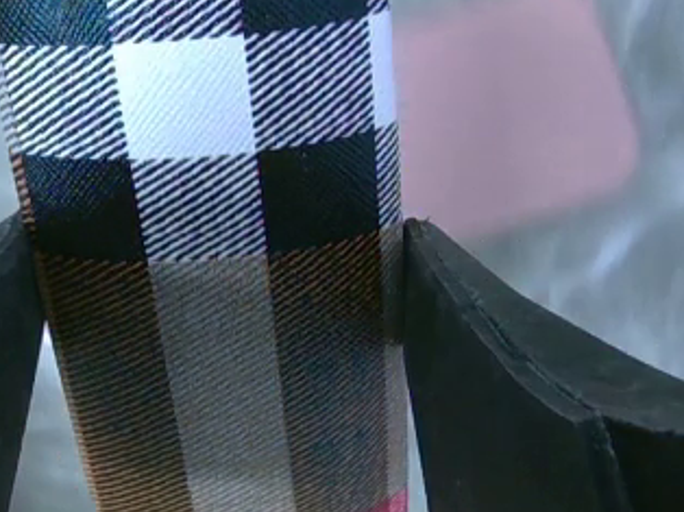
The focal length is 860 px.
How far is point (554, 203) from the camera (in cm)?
28.1
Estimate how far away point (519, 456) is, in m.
0.084
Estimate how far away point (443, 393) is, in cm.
11.5
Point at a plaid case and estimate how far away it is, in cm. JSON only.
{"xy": [194, 53], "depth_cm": 12.1}
